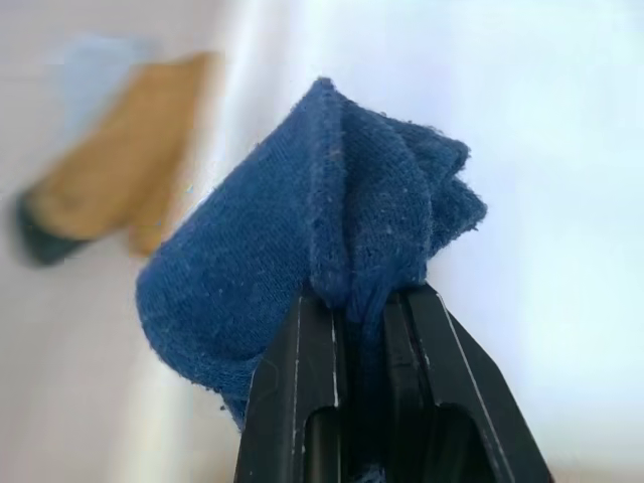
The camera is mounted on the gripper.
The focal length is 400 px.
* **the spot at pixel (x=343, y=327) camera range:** 0.072 metres
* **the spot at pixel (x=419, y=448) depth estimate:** 0.063 metres
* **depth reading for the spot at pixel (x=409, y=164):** 0.088 metres
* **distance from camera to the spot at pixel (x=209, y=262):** 0.102 metres
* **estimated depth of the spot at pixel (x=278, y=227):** 0.100 metres
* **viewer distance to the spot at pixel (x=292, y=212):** 0.099 metres
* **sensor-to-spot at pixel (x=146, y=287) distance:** 0.104 metres
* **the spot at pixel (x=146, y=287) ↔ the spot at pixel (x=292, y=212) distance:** 0.044 metres
